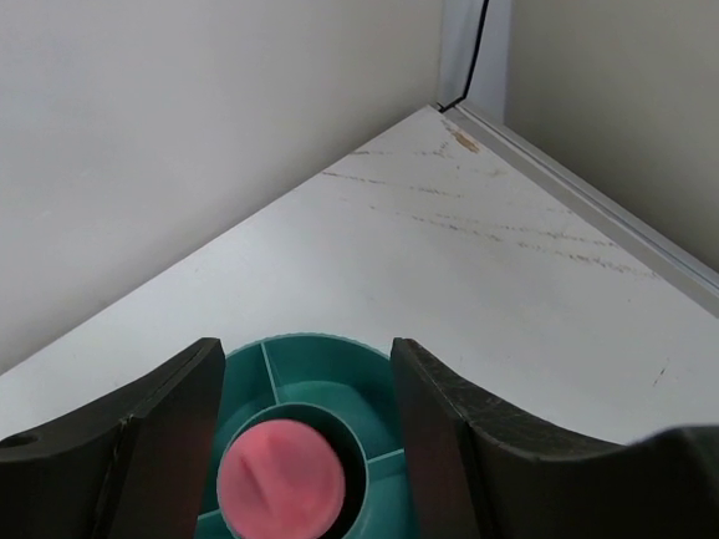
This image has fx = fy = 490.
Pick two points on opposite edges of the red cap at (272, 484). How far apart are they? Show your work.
Actual size ≈ 4.5 cm
Edge pixels: (218, 484), (343, 484)
Apparent size = 343 − 218 = 125 px
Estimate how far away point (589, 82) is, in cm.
41.8
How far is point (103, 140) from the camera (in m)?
0.31
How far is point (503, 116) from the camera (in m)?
0.55
